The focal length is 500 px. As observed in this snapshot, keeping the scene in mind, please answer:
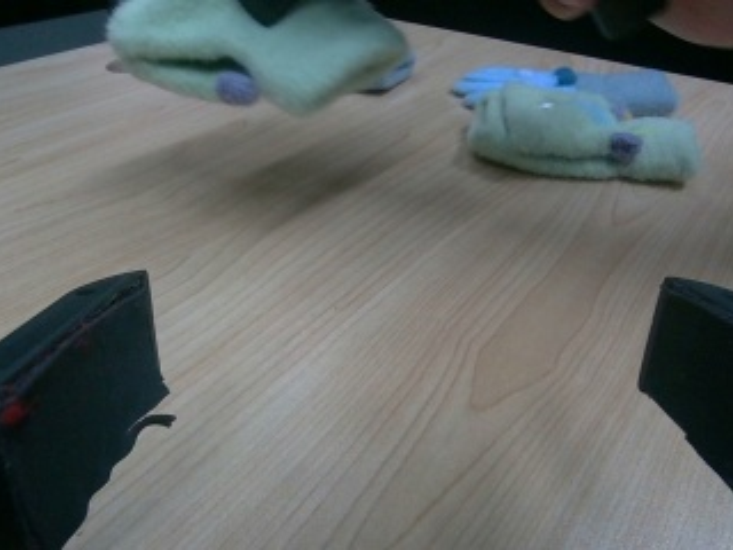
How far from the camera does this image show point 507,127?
258 millimetres

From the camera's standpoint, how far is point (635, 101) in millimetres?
312

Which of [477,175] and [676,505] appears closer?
[676,505]

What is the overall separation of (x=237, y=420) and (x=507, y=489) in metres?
0.08

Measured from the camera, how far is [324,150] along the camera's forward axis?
0.28 metres

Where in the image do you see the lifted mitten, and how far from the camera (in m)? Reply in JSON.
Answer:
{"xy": [259, 51], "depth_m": 0.188}

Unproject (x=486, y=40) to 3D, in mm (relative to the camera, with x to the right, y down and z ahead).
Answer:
(111, -217, 462)

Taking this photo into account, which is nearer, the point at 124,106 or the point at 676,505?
the point at 676,505

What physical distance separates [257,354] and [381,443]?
2.07 inches

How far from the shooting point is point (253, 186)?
0.25 metres

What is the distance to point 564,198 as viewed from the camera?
246 millimetres

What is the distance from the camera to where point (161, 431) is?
14.2cm

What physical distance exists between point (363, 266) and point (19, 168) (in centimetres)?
20.8

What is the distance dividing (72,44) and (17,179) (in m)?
1.48

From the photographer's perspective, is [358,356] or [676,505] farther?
[358,356]

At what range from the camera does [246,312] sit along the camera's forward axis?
18.1 centimetres

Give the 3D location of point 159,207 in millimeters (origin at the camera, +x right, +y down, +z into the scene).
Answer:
(-101, -33, 237)

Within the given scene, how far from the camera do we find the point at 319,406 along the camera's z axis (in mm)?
150
